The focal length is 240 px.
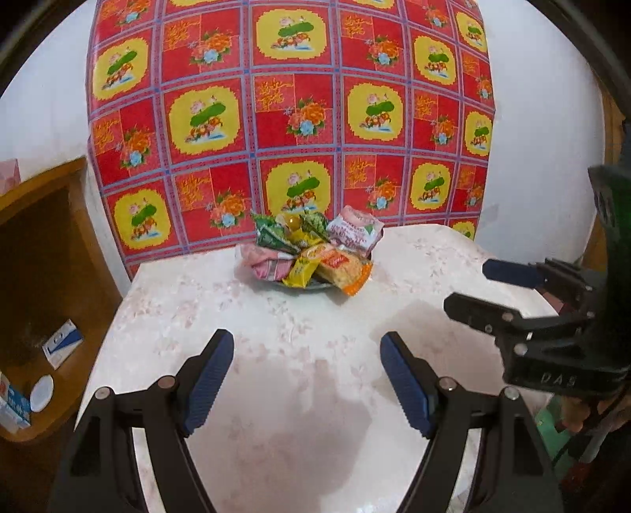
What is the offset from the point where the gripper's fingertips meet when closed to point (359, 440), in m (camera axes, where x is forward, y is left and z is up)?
(0.016, -0.041, -0.095)

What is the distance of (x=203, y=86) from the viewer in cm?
27.1

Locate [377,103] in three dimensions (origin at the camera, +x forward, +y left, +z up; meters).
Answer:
(0.345, -0.130, 0.297)

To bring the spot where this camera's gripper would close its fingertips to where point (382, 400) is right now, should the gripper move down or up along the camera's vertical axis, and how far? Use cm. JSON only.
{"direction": "down", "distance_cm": 7.6}

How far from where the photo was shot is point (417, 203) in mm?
476

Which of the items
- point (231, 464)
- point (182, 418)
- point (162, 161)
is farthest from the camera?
point (162, 161)

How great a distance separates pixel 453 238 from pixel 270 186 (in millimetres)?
356

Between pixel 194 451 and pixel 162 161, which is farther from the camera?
pixel 162 161

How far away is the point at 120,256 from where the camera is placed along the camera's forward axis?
15.06 inches

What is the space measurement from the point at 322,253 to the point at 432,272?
6.76 inches

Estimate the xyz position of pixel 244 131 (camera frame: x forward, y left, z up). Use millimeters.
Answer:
(333, 97, 219)

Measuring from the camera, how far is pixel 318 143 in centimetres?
37.1

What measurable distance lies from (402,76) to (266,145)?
294 millimetres

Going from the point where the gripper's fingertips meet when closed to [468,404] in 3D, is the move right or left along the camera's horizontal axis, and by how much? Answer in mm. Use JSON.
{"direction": "right", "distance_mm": 55}

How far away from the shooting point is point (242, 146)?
0.346m

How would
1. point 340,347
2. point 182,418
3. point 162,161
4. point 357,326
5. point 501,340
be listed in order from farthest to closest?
point 162,161 > point 357,326 > point 340,347 > point 501,340 > point 182,418

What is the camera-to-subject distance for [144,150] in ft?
0.984

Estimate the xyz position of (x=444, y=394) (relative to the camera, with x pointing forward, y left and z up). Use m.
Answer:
(0.066, -0.048, -0.044)

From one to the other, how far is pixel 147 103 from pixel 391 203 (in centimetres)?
49.7

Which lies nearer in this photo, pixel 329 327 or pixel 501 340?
pixel 501 340

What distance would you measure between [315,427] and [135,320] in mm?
256

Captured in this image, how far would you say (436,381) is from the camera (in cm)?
7.3

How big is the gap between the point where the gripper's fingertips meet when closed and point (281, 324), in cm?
13.0

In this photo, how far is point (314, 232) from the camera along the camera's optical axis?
1.096 ft

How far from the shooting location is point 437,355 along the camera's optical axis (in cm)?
20.5

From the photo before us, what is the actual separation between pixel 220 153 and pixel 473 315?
0.393 metres

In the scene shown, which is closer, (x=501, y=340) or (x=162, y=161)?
(x=501, y=340)
